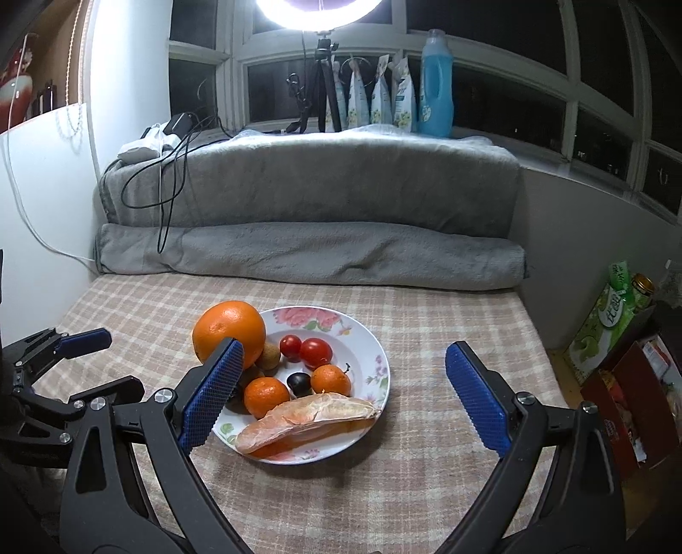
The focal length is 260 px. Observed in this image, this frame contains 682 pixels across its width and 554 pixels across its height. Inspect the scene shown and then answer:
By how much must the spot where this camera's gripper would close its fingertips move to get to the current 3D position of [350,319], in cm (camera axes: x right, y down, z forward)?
(0.7, 1.7, 14.4)

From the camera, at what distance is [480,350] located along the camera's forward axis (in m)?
0.266

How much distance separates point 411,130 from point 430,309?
51.0cm

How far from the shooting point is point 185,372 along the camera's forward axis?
0.244 meters

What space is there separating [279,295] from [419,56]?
1020 mm

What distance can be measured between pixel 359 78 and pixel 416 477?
79.2cm

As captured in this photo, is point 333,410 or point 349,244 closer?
point 333,410

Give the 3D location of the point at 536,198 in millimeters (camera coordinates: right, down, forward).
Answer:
(303, -110, 318)

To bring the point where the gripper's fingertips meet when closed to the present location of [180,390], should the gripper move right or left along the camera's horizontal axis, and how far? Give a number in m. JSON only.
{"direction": "left", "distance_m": 0.057}

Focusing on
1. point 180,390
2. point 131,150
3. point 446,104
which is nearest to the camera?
point 180,390

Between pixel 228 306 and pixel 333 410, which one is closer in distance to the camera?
pixel 333 410

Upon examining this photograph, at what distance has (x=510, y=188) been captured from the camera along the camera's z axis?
316 mm

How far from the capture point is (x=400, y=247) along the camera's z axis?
1.170 ft

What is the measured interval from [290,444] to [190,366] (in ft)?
0.525

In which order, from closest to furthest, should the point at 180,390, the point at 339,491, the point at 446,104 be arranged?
the point at 180,390 < the point at 339,491 < the point at 446,104

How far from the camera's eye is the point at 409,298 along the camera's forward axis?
0.351 m

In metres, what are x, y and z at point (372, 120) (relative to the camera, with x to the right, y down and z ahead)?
(0.081, -0.408, 0.639)

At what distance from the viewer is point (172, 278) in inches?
15.40

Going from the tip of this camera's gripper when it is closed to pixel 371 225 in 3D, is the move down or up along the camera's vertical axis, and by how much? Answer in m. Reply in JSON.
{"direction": "up", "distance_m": 0.099}

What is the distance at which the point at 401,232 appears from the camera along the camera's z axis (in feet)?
1.177

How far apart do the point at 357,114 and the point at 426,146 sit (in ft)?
1.329

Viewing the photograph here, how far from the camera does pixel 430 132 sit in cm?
55.9

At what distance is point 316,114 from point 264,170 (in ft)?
0.698

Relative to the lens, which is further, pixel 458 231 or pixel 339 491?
pixel 458 231

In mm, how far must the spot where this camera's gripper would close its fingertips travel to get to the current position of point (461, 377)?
60

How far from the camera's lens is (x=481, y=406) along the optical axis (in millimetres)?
74

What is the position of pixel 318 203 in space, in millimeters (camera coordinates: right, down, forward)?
(-35, -96, 374)
